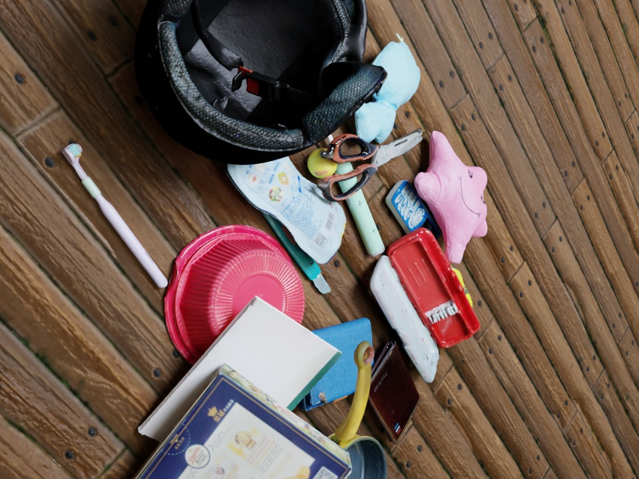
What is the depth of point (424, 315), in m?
0.878
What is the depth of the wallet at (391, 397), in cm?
89.0
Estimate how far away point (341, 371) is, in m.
0.818
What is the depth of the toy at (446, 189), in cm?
94.6
